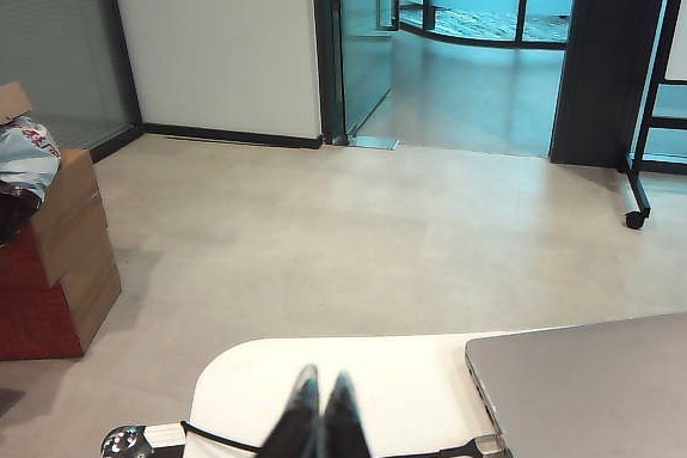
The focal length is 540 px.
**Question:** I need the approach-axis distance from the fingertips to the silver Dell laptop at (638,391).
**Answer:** 19.6 cm.

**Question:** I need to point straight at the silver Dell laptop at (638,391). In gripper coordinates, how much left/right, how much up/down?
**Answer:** Right 18.8 cm, then down 23.0 cm.

